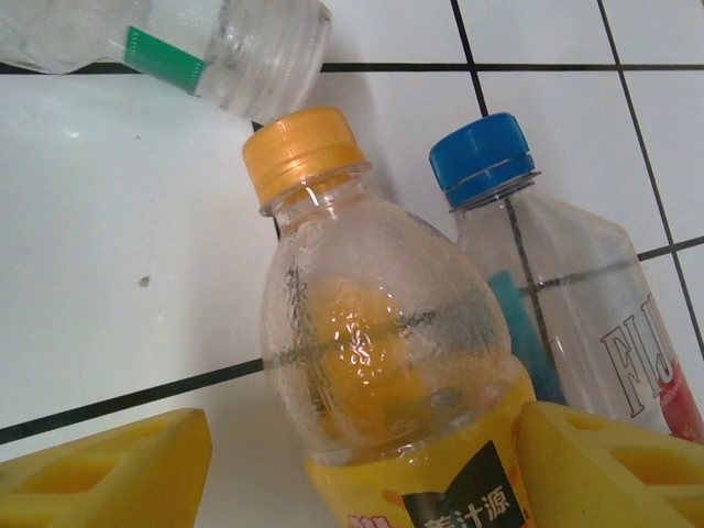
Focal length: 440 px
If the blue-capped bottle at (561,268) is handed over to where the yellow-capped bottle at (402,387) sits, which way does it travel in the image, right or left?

Left

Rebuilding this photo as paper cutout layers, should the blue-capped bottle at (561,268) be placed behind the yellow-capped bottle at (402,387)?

Yes

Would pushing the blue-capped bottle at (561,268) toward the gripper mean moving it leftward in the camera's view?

Yes

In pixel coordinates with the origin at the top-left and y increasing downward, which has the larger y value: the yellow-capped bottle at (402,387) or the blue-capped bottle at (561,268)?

The yellow-capped bottle

